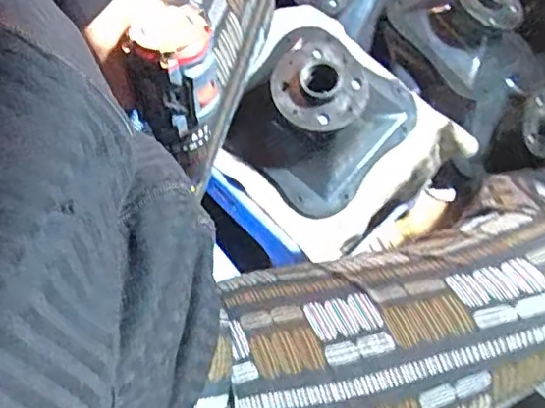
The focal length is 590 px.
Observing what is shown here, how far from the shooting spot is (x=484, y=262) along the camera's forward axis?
44.8 cm

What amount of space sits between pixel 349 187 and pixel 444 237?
161mm

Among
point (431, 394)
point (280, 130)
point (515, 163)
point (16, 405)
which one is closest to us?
point (16, 405)

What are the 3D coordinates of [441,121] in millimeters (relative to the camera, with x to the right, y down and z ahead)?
(198, -98, 678)

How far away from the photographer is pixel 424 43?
2.628 ft

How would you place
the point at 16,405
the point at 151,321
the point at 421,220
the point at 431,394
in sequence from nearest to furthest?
the point at 16,405 < the point at 151,321 < the point at 431,394 < the point at 421,220

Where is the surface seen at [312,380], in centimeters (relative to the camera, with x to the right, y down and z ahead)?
(2.9, 12.5, 42.3)

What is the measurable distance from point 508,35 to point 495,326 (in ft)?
1.965

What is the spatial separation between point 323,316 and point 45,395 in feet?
0.825

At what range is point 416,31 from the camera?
0.810 metres

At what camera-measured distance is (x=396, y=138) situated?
647mm

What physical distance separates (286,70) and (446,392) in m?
0.346

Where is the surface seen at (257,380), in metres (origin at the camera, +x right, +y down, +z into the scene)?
(-0.010, 0.125, 0.426)

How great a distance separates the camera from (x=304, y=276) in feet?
1.631

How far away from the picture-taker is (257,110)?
0.641m

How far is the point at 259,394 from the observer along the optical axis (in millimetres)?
418

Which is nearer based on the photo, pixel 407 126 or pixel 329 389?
pixel 329 389

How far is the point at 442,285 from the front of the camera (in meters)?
0.441

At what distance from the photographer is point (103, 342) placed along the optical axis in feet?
0.838

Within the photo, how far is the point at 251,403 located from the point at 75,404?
0.191 meters

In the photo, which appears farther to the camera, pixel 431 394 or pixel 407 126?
pixel 407 126

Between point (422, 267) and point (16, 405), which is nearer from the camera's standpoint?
point (16, 405)

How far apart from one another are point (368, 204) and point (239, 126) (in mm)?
170
